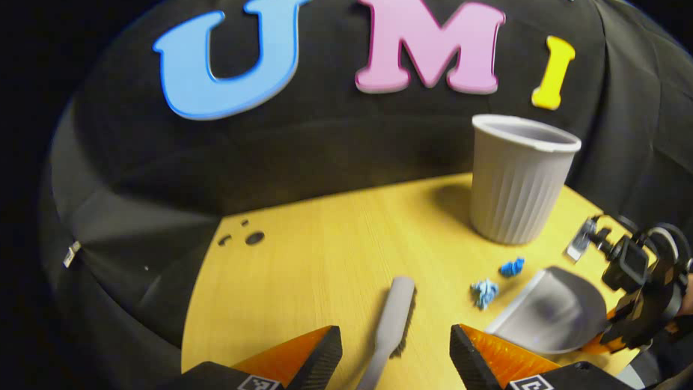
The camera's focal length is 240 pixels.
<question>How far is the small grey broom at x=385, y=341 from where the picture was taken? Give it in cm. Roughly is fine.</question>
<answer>Approximately 24 cm.</answer>
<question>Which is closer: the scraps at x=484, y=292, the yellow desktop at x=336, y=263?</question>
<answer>Should be the scraps.</answer>
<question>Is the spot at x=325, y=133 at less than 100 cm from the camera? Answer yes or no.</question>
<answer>Yes</answer>
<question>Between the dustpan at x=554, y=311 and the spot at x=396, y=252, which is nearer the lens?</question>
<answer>Closer: the dustpan at x=554, y=311</answer>
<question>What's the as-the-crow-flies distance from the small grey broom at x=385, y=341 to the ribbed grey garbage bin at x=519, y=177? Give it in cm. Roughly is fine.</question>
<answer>My estimate is 36 cm.</answer>
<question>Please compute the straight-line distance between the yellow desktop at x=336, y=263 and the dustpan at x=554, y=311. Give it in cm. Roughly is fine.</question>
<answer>approx 41 cm</answer>
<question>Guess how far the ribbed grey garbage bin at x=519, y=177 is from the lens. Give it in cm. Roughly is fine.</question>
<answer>Around 33 cm.</answer>
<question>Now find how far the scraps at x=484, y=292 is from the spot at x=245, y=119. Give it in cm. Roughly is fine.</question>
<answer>About 56 cm.</answer>
